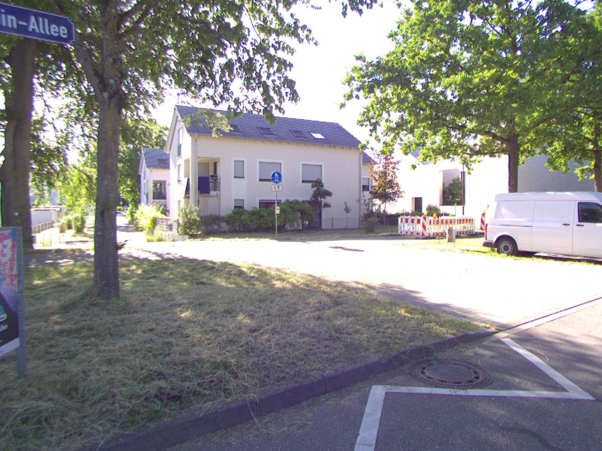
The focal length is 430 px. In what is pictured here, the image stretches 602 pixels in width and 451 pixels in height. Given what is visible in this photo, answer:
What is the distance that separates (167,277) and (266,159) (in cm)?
2539

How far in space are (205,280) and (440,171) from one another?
4911cm

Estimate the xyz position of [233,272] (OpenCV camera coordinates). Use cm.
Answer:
(-143, 96, 915)

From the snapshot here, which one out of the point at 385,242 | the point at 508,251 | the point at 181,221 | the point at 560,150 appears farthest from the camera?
the point at 181,221

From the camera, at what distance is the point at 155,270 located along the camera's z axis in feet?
31.6

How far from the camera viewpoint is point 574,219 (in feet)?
40.3

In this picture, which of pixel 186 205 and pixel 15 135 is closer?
pixel 15 135

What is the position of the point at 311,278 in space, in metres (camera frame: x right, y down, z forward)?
(0.21, 1.00, 8.57)

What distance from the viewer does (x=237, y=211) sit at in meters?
30.0

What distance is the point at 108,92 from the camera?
5.52 metres

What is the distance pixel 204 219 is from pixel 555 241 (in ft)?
71.6

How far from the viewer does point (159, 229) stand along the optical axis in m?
33.1

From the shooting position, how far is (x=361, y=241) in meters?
18.8

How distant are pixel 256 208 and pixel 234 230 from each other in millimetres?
2125

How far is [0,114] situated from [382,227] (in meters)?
26.4

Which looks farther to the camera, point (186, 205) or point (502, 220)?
point (186, 205)

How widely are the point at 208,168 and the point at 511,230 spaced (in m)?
25.2

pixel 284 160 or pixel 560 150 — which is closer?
pixel 560 150

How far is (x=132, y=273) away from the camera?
30.7 feet

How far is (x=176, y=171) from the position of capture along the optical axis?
36236 millimetres

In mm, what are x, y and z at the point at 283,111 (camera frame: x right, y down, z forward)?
(-286, -1871, 7254)

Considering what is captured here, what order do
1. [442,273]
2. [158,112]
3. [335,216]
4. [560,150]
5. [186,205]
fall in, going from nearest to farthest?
[442,273] → [158,112] → [560,150] → [186,205] → [335,216]

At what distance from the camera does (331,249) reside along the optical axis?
608 inches
